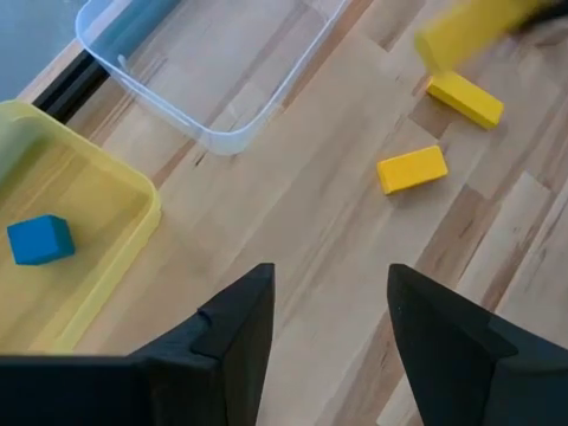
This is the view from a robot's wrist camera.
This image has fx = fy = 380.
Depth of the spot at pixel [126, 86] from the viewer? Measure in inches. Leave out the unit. 13
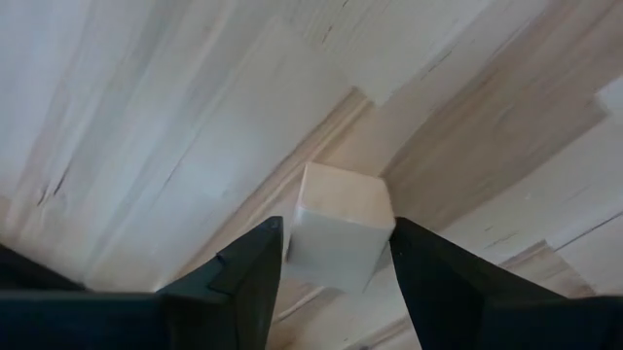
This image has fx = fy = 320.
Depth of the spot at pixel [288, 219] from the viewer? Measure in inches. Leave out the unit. 5
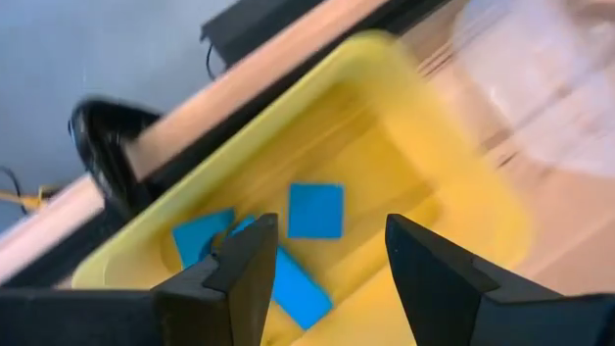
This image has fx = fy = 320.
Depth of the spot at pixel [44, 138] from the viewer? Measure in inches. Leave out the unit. 41
